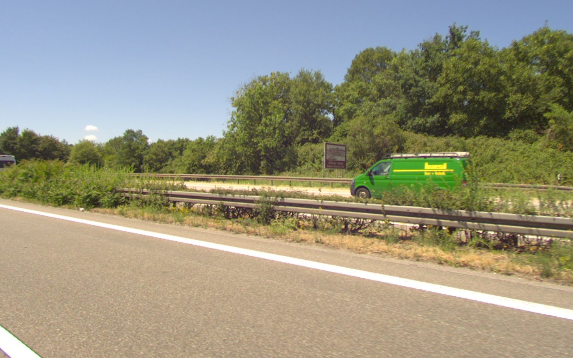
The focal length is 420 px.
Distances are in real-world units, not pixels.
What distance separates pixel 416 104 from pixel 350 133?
7.80 m

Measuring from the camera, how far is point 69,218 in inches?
475

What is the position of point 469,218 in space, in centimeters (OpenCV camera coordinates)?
(309, 64, 716)

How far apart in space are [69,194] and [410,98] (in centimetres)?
2886

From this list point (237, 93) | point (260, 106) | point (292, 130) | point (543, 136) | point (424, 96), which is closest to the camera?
point (543, 136)

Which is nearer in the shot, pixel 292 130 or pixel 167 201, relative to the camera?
pixel 167 201

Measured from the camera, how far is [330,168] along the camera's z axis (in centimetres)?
3270

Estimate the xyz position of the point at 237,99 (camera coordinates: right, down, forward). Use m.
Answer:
(-6.51, -10.19, 54.48)

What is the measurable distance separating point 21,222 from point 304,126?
1607 inches

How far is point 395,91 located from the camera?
41226 mm

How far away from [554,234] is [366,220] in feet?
10.4

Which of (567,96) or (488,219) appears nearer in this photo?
(488,219)

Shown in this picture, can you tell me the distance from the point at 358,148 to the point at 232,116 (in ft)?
79.7

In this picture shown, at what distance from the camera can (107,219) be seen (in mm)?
11758

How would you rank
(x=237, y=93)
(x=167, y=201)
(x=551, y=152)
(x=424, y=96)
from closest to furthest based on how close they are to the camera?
1. (x=167, y=201)
2. (x=551, y=152)
3. (x=424, y=96)
4. (x=237, y=93)

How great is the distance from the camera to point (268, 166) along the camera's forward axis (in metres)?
43.9

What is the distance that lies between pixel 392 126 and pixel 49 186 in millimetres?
24745

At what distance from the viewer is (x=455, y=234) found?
272 inches

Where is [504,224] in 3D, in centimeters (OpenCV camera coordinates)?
(350, 69, 683)

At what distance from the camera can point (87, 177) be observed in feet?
53.1

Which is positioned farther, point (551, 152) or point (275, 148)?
point (275, 148)

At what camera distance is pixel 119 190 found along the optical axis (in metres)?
14.5

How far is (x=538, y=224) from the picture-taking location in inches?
257
